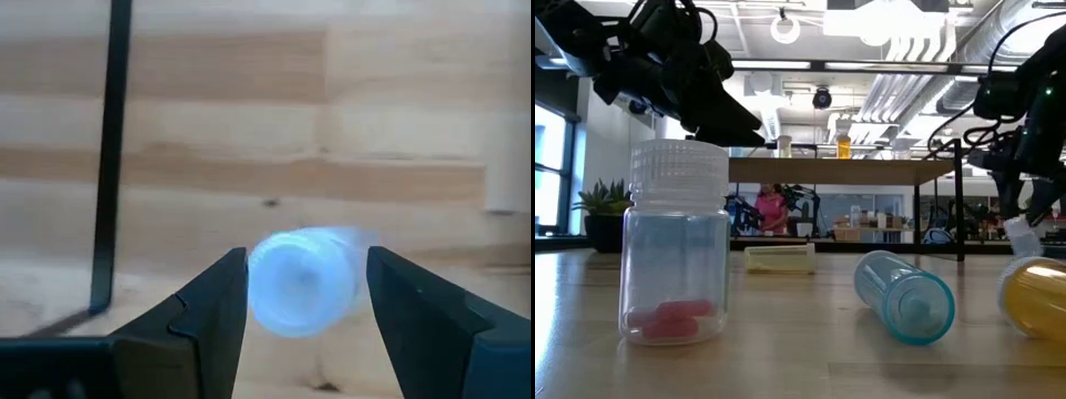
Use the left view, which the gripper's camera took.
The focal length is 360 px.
What distance separates the surface at (x=285, y=136) from the camera?
1) 11.9 centimeters
2) 17.5 centimeters
3) 25.7 centimeters
4) 8.1 centimeters
2) 17.5 centimeters
Are the camera and the surface at (x=227, y=41) separated by more than 40 centimeters?
1) No
2) Yes
1) No
Identify the one closer to the camera: the surface at (x=412, y=195) or the surface at (x=48, y=119).
1) the surface at (x=48, y=119)
2) the surface at (x=412, y=195)
2) the surface at (x=412, y=195)
How far is the surface at (x=19, y=204) beyond the surface at (x=499, y=114) as seen from the camera?
1) 3.8 centimeters
2) 5.5 centimeters
1) 3.8 centimeters
Tell me the distance from the viewpoint to the surface at (x=163, y=217).
1) 12.0 centimeters
2) 18.3 centimeters
2) 18.3 centimeters
